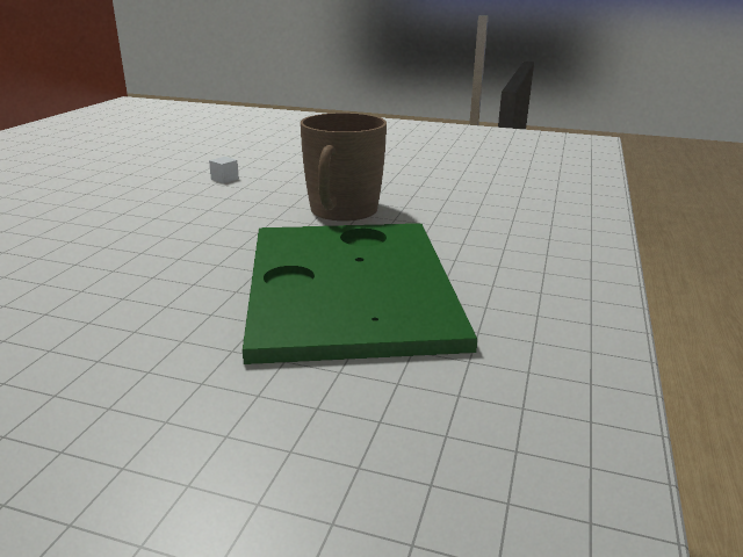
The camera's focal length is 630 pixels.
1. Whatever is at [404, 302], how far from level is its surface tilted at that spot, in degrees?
0°
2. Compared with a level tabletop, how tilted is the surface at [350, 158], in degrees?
87°
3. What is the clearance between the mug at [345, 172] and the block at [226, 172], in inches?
4.9 inches
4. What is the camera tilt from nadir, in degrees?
63°
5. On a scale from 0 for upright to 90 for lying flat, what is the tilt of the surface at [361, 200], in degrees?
8°
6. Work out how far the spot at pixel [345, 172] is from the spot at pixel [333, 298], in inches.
7.4 inches
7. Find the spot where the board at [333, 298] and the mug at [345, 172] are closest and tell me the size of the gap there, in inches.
0.8 inches
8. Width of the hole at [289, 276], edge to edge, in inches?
1.6 inches
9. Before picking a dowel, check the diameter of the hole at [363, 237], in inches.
1.7 inches
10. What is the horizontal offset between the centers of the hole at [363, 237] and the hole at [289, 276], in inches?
4.0 inches
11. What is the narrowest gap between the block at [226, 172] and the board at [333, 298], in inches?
7.1 inches
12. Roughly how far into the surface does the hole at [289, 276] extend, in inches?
0.3 inches
